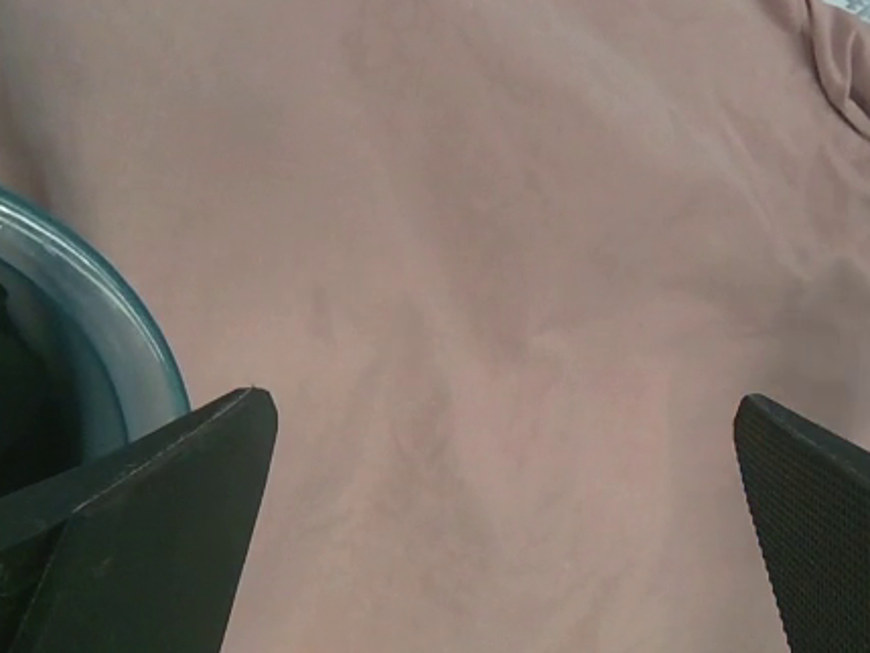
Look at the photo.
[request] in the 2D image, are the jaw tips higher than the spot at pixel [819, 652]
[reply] yep
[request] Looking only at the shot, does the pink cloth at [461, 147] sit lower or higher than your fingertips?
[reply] higher
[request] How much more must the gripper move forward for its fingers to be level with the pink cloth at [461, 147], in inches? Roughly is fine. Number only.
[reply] 8
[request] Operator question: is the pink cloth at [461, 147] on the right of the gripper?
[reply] nope
